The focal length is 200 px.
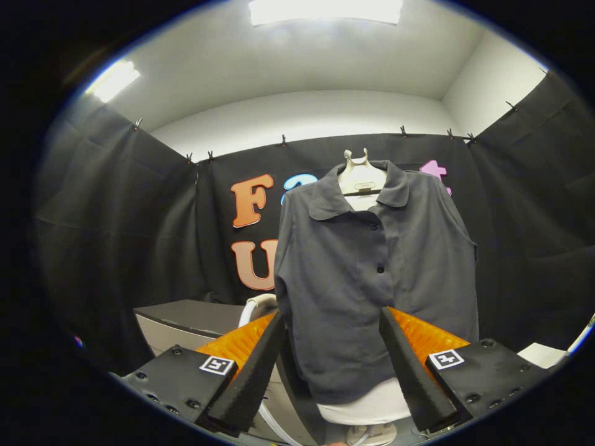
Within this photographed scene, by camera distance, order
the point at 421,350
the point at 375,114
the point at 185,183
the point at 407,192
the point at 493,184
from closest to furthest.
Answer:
the point at 421,350
the point at 407,192
the point at 493,184
the point at 185,183
the point at 375,114

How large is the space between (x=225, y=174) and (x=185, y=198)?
32.1cm

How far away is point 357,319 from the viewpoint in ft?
1.096

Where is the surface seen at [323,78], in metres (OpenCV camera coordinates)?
(0.154, -1.534, 1.411)

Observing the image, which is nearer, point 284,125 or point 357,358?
point 357,358

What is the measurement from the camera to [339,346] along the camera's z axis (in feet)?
1.056

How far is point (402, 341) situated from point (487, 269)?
119.4 centimetres

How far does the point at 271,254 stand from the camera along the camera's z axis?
3.444 feet

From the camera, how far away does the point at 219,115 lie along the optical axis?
1.627 metres

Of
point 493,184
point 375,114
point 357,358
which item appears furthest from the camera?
point 375,114

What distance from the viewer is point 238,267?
3.550 feet

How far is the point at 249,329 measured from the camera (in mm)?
113

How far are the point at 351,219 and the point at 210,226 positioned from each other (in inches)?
40.23

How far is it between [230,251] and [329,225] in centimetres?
86.8

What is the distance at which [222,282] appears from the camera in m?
1.108

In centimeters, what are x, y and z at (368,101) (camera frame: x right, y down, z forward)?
(56.7, -125.4, 142.3)

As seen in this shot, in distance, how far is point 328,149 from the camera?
114.9cm

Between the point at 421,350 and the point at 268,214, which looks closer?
the point at 421,350

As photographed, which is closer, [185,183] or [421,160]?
[421,160]

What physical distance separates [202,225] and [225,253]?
0.874ft

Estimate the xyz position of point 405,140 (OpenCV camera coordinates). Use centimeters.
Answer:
(63.5, -60.1, 102.8)

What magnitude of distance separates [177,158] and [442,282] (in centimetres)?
149.9

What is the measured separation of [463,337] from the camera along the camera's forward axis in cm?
24.2
